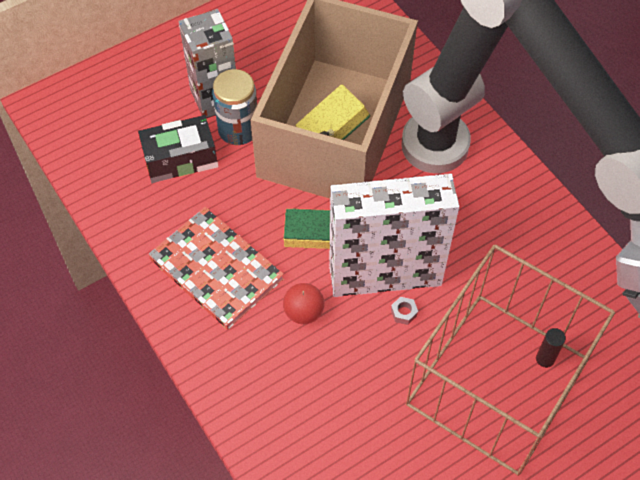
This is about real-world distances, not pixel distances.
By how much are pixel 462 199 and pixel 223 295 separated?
1.510 ft

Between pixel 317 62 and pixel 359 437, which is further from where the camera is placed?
pixel 317 62

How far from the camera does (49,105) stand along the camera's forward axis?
1.91 metres

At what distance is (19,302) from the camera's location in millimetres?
2565

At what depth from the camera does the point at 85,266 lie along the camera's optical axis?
99.08 inches

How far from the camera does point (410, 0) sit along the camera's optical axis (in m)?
3.08

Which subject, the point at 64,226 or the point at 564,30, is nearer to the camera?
the point at 564,30

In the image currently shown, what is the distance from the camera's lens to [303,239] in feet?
5.67

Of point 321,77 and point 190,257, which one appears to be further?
point 321,77

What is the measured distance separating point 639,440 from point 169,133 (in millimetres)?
937

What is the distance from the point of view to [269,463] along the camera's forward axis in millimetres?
1563

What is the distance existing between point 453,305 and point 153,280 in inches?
20.80

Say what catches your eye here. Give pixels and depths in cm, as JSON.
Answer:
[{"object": "box", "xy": [391, 234], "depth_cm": 154.8}]

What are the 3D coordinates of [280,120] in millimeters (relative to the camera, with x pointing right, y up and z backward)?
(-71, 216, -1835)

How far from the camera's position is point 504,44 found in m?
3.00

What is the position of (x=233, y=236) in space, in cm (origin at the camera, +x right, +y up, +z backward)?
(-14.8, 0.6, -174.4)

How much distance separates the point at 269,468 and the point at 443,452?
269mm

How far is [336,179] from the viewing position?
68.76 inches
